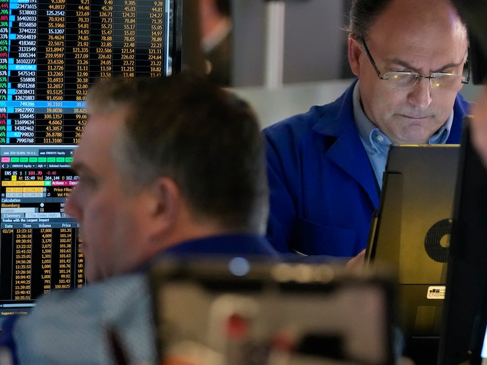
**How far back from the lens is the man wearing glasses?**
around 7.4 feet

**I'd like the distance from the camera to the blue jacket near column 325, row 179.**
around 7.2 feet

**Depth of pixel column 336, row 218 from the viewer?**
around 7.2 feet

